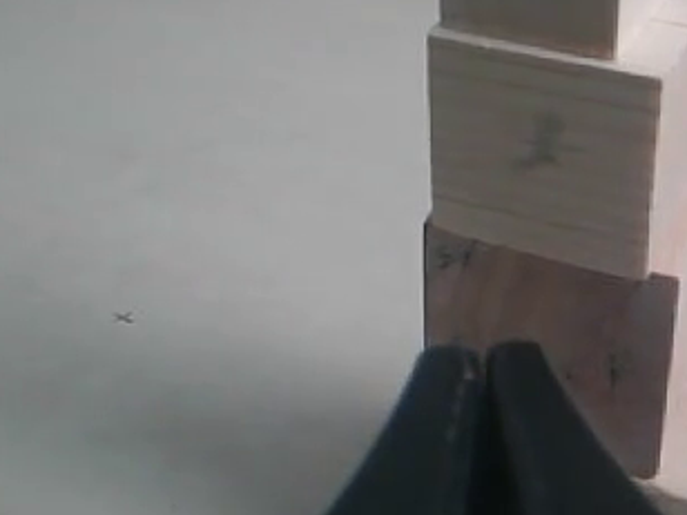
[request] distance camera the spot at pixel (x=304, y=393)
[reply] Approximately 0.415 meters.
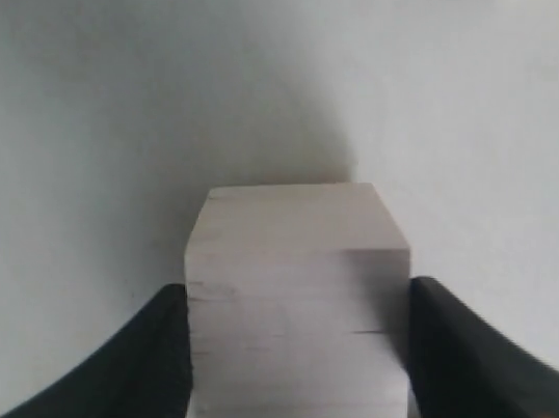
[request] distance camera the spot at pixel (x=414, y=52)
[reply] Approximately 0.155 meters.
